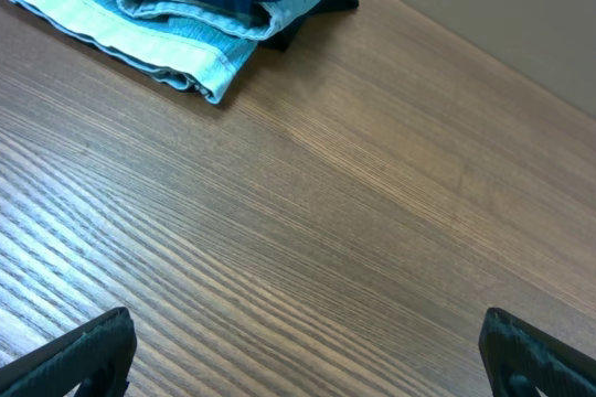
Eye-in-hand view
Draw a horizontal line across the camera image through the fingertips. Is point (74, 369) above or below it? below
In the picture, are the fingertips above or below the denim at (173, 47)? below
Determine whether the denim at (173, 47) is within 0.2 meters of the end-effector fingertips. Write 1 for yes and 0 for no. 0
